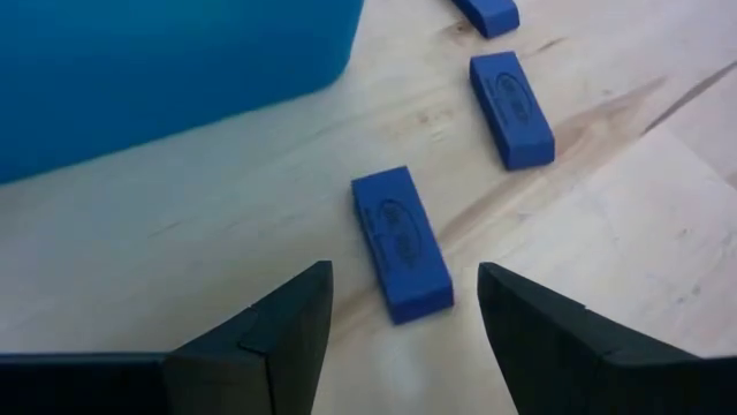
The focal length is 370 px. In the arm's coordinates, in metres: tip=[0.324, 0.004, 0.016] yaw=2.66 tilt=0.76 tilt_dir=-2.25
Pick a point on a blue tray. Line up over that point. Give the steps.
Blue tray: pixel (161, 69)
Where the gripper would land: (401, 280)
Error right in the image ≈ -0.073 m
Error up in the image ≈ 0.053 m
Image right, in the arm's axes = (cos(yaw), sin(yaw)) = (cos(2.66), sin(2.66)) = (-0.886, 0.463)
Image up, in the arm's axes = (-sin(yaw), cos(yaw)) = (-0.463, -0.886)
Move = error right * image right + error up * image up = -0.073 * (-0.886, 0.463) + 0.053 * (-0.463, -0.886) = (0.040, -0.081) m
Goal = tip + move = (0.324, 0.004) + (0.040, -0.081) = (0.364, -0.077) m
Distance to move = sqrt(0.040^2 + (-0.081)^2) = 0.090 m
Lined up before moving (within 0.02 m)? 0.090 >= 0.02, so no
